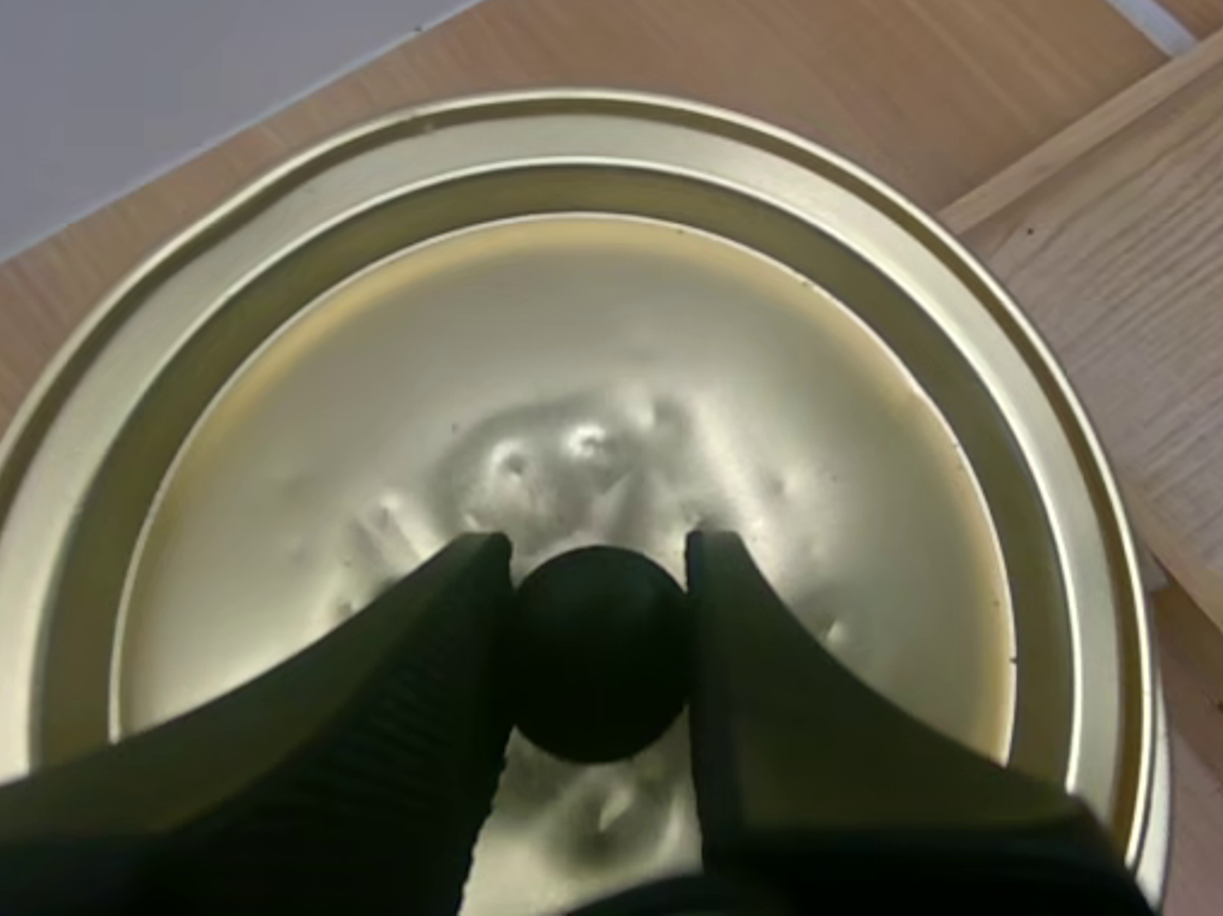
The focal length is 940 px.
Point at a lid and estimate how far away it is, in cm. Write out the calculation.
Location: (563, 320)
Endpoints: (11, 432), (1113, 489)
Size in pixels = √((1113 − 11)² + (489 − 432)²) = 1103 px
Actual size ≈ 16.0 cm
Distance = focal length × actual size / size in pixels = 940 × 16.0 / 1103 = 13.6 cm
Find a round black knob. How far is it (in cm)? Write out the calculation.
Location: (599, 616)
Endpoints: (599, 546), (599, 760)
Size in pixels = 760 − 546 = 214 px
Actual size ≈ 2.6 cm
Distance = focal length × actual size / size in pixels = 940 × 2.6 / 214 = 11.4 cm
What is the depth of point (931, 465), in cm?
15.0
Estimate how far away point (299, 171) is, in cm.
14.2
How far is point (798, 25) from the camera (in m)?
0.290
